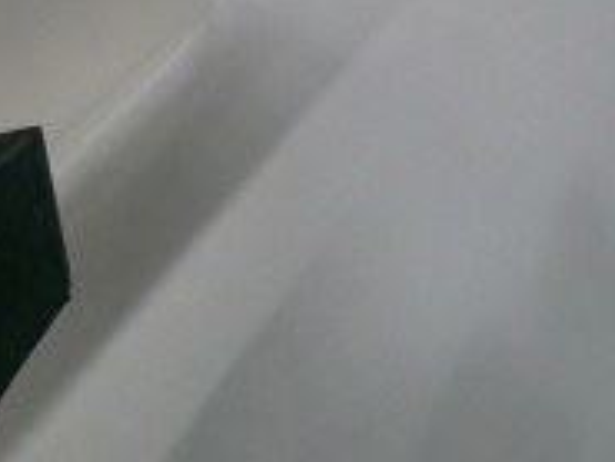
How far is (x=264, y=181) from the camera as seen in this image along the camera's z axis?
0.153m

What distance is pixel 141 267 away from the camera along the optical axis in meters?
0.146

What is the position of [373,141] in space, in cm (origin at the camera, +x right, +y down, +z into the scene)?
(1.5, -1.9, 15.4)

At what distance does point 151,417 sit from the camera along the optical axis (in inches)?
5.17

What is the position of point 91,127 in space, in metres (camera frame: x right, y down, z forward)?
(-0.047, -0.023, 0.161)

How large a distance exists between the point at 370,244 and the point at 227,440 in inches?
1.76

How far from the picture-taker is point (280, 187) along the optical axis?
15.1 cm

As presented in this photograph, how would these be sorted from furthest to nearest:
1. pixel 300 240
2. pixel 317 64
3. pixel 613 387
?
pixel 317 64 > pixel 300 240 > pixel 613 387

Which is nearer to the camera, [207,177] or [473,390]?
[473,390]

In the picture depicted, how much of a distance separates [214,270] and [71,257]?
30 mm

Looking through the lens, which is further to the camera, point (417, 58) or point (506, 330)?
point (417, 58)

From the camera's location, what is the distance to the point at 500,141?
5.91 inches

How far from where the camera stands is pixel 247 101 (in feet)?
0.535

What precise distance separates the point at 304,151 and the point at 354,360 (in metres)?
0.047

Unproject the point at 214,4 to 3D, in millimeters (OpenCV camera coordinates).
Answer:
(-23, -57, 179)

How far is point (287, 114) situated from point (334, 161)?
0.017 metres

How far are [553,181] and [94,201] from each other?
96mm

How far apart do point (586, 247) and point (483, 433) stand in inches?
1.64

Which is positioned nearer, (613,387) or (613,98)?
(613,387)

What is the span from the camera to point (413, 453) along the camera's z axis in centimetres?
12.2

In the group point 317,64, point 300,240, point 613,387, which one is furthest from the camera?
point 317,64

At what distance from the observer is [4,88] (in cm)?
13.3

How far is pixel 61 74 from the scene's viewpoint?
14.4 centimetres
